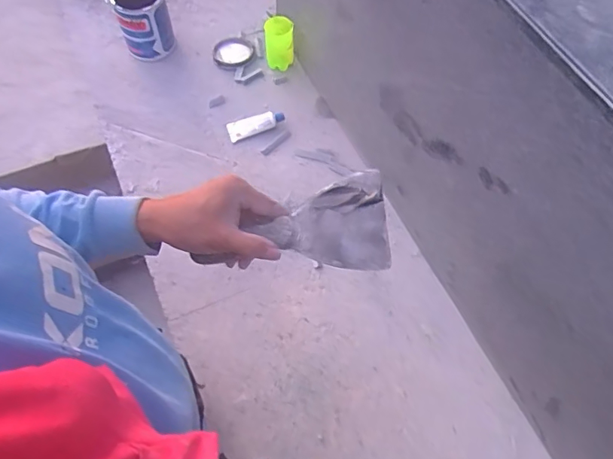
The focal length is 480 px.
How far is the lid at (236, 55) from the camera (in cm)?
100.6
